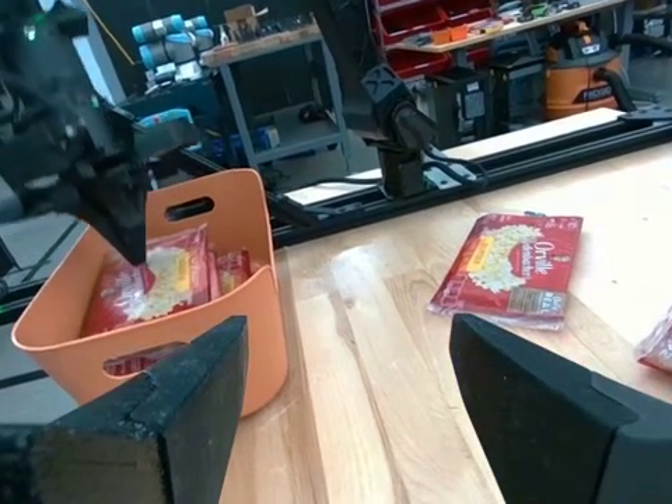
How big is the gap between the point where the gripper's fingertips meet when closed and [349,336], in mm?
298

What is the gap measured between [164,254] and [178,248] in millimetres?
14

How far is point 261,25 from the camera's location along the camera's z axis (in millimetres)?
2743

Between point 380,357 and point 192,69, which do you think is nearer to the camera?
point 380,357

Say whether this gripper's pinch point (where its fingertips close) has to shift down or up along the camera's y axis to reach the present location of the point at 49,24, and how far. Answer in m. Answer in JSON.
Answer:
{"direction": "up", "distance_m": 0.194}

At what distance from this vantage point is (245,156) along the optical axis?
8.853ft

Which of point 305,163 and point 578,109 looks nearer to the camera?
point 578,109

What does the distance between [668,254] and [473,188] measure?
0.730 feet

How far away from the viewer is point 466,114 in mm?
2720

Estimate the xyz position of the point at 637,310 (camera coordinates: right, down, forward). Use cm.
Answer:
(23.0, 4.5, 36.2)

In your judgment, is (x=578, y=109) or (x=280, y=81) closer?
(x=578, y=109)

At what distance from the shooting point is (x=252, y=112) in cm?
297.5

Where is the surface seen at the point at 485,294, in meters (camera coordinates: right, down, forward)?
(0.126, 0.037, 0.396)

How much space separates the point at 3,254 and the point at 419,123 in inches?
126.05

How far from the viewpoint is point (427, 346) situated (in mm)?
372

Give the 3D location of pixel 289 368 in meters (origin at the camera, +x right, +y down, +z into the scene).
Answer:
(-0.041, 0.099, 0.381)

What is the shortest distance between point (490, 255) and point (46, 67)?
408 millimetres

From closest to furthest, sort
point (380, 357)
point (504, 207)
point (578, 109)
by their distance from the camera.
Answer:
point (380, 357), point (504, 207), point (578, 109)

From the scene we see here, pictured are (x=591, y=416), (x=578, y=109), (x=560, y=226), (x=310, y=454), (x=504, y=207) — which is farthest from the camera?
(x=578, y=109)

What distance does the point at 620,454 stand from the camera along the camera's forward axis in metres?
0.059

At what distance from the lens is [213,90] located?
2481 mm

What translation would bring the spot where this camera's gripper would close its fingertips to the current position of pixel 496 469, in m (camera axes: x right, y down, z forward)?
(0.028, 0.023, -0.021)

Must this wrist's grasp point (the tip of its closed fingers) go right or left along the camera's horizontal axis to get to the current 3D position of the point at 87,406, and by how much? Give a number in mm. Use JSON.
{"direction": "left", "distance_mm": 38}

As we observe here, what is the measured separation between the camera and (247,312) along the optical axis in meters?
0.289

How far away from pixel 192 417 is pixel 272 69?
3179mm

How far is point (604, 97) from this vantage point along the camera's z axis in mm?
2612

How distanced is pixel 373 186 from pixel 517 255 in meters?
0.248
